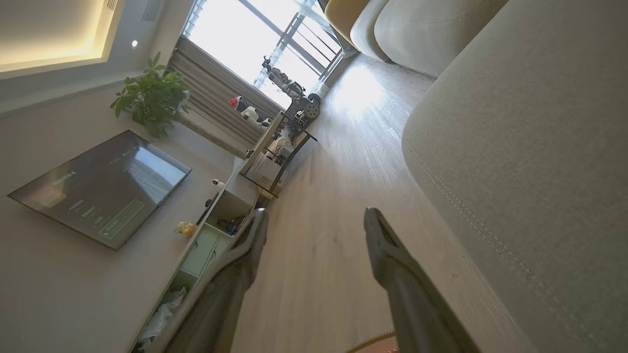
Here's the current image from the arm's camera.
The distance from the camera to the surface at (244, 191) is 236 cm.
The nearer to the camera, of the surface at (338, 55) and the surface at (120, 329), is the surface at (120, 329).
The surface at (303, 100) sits 314 cm from the camera.
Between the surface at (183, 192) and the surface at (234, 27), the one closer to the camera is the surface at (183, 192).
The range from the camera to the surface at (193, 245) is 170 cm.
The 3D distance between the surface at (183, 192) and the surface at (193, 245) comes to 84 cm.
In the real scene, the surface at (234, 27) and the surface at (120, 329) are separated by 355 cm, point to point.
